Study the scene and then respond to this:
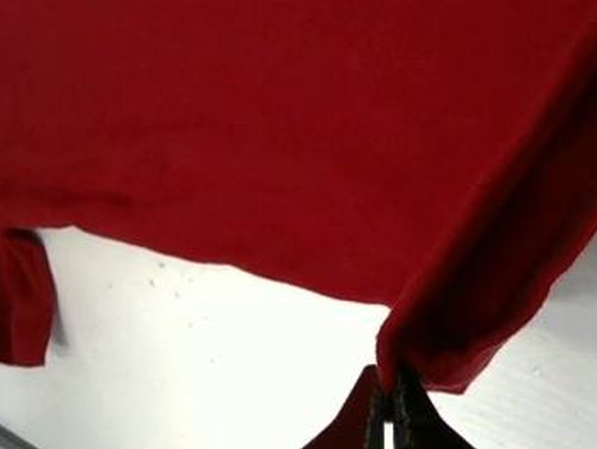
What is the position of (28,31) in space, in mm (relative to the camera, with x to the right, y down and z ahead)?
(-126, -90, 345)

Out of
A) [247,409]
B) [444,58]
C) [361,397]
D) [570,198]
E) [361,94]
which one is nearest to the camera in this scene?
[361,397]

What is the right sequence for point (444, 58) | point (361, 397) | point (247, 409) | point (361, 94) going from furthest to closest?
point (247, 409) → point (361, 94) → point (444, 58) → point (361, 397)

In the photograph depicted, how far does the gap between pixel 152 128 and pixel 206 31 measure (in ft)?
0.178

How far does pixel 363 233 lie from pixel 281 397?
0.105 meters

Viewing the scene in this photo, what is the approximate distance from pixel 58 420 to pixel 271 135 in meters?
0.307

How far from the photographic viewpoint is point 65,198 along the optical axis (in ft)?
1.167

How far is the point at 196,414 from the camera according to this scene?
0.356m

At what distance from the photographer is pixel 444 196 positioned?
0.213 m

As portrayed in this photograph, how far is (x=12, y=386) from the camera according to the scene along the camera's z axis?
49.4 centimetres

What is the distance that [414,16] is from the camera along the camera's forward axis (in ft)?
0.678

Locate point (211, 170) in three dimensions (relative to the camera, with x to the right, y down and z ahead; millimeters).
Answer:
(-34, -21, 282)

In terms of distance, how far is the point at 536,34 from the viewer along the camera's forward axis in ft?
0.601

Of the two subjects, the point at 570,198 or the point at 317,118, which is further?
the point at 317,118

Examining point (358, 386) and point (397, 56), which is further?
point (397, 56)

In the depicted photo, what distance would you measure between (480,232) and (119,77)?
0.185 m

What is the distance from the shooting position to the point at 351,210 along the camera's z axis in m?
0.240

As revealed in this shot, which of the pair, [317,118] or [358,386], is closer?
[358,386]

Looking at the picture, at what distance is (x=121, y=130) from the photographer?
1.028ft

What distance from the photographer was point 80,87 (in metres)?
0.327

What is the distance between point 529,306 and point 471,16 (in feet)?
0.283

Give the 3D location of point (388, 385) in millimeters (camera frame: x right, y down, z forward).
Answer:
(17, 31, 127)

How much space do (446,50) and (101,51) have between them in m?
0.170
